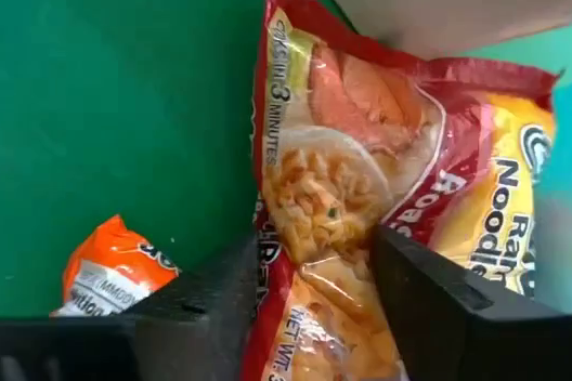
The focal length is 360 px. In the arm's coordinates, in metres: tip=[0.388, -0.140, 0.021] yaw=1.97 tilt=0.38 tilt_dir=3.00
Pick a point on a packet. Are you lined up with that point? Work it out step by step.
Packet: pixel (403, 139)
Spot straight below the gripper: (325, 245)
Error right in the image ≈ 0.019 m
Error up in the image ≈ 0.032 m
Image right, in the arm's axes = (cos(yaw), sin(yaw)) = (cos(1.97), sin(1.97)) = (-0.389, 0.921)
Image up, in the arm's axes = (-sin(yaw), cos(yaw)) = (-0.921, -0.389)
Move = error right × image right + error up × image up = 0.019 × (-0.389, 0.921) + 0.032 × (-0.921, -0.389) = (-0.037, 0.005) m
New position = tip + move = (0.388, -0.140) + (-0.037, 0.005) = (0.351, -0.135) m
Length of the move = √((-0.037)² + 0.005²) = 0.037 m
Lined up (within 0.02 m)? 0.037 ≥ 0.02, so no
